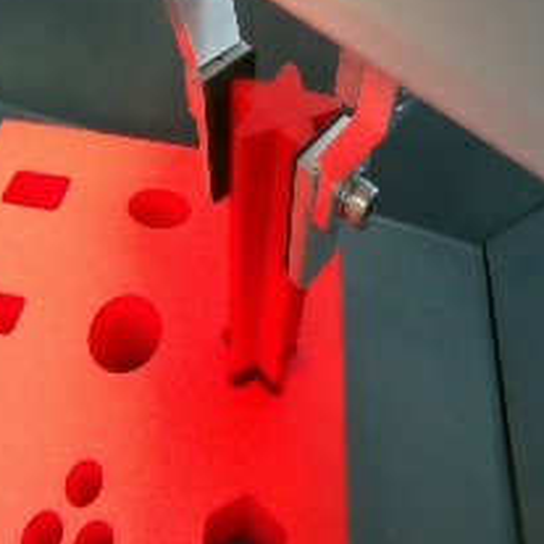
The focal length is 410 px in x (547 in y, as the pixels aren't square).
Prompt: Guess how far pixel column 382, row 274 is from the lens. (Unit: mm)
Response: 308

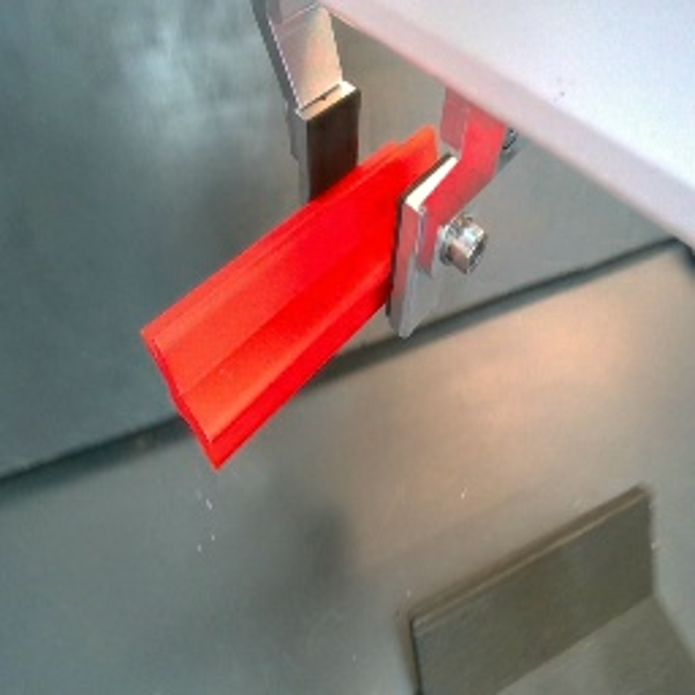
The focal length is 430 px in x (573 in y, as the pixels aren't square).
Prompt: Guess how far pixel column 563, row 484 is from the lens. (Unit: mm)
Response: 230

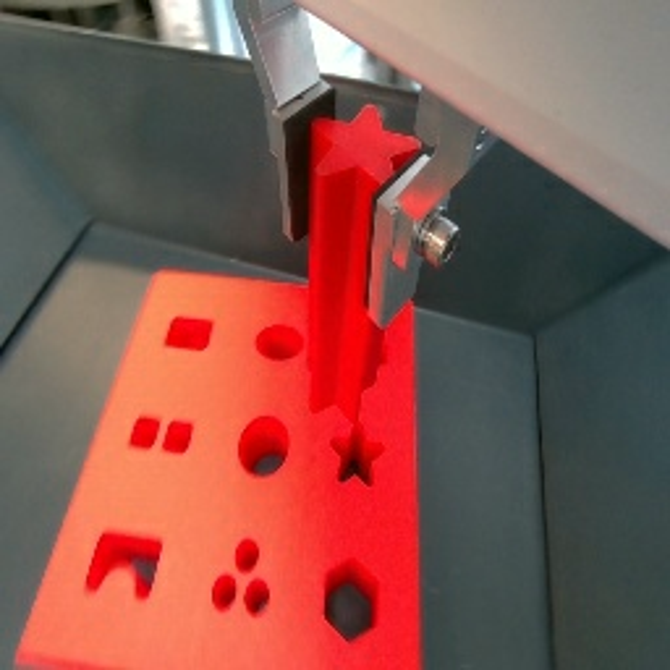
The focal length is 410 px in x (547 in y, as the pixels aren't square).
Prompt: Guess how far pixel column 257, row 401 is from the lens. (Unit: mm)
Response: 307

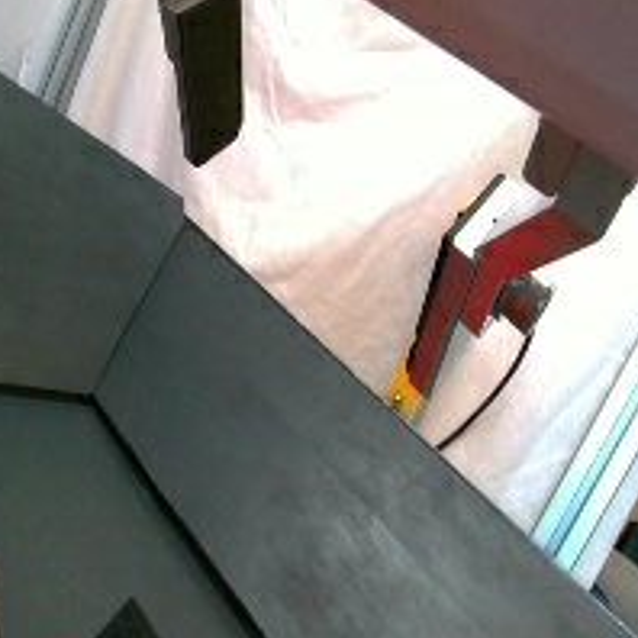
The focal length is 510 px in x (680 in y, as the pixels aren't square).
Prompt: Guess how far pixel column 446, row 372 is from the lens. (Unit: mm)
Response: 573

